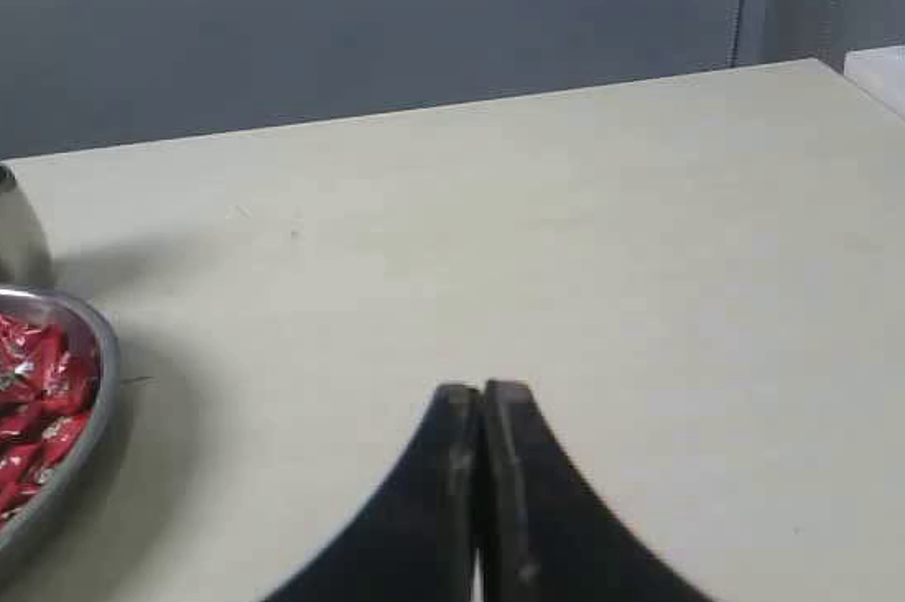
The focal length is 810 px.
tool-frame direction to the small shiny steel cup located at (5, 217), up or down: Down.
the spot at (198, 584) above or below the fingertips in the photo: Below.
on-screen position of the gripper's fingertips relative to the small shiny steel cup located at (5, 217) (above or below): Below.
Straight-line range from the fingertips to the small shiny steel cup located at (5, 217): 42.5 cm.
